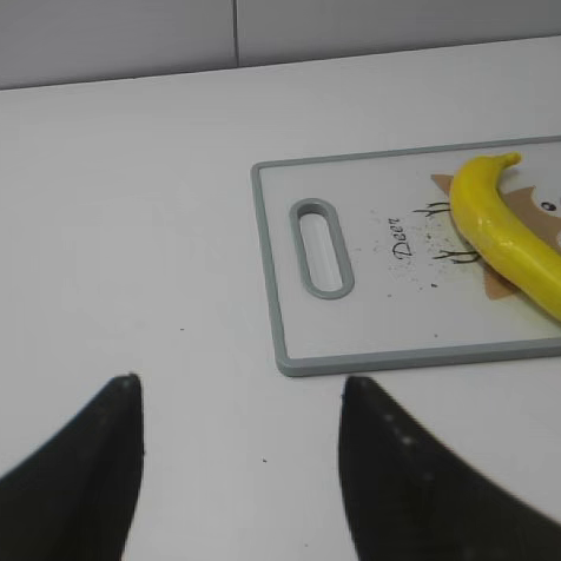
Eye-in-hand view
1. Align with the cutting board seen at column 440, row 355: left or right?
My answer: right.
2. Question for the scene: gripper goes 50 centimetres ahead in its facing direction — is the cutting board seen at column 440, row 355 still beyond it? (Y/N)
N
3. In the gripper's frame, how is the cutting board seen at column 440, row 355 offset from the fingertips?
You'd move 13.9 centimetres right, 12.4 centimetres down and 25.0 centimetres forward.
